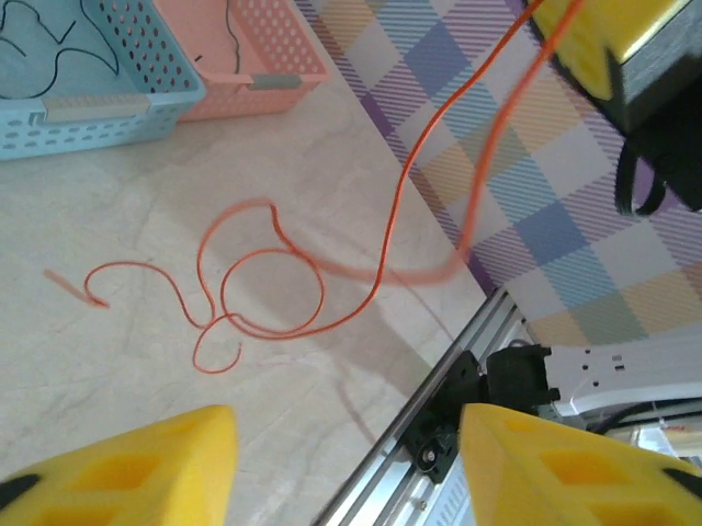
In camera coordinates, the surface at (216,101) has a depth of 46.6 centimeters.
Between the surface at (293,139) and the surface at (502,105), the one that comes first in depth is the surface at (293,139).
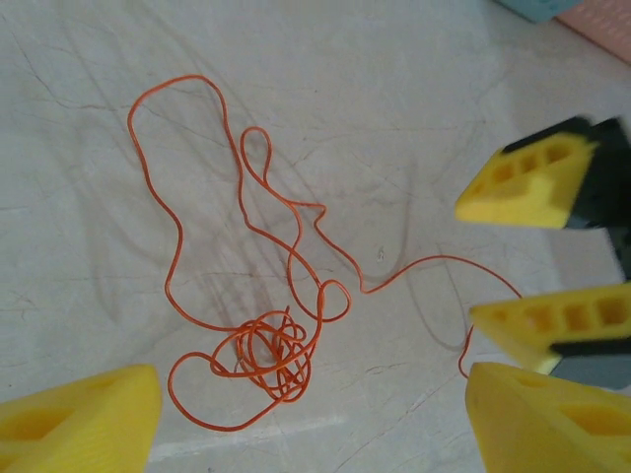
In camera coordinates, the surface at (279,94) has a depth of 23.1 centimeters.
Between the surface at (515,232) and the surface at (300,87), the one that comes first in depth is the surface at (300,87).
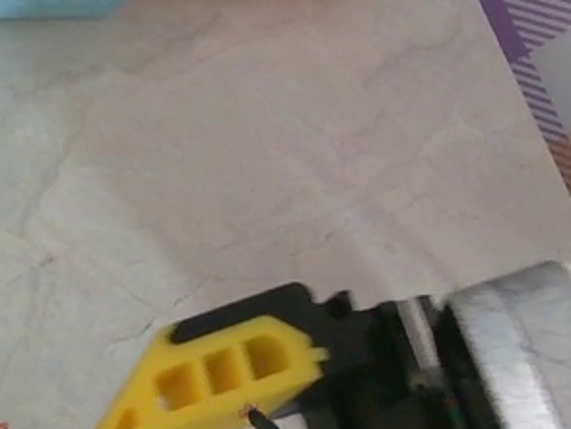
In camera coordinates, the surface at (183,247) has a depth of 38.6 centimeters.
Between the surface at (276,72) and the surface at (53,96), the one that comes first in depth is the surface at (53,96).
